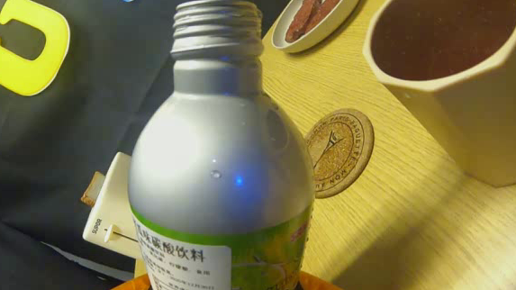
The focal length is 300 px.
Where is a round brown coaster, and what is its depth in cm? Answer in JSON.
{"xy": [339, 140], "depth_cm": 26.3}
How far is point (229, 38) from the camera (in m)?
0.078
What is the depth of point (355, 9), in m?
0.351
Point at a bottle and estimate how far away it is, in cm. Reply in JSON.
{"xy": [220, 159], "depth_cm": 7.7}
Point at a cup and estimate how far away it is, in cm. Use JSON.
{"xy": [459, 54], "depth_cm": 11.7}
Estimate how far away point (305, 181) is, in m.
0.089
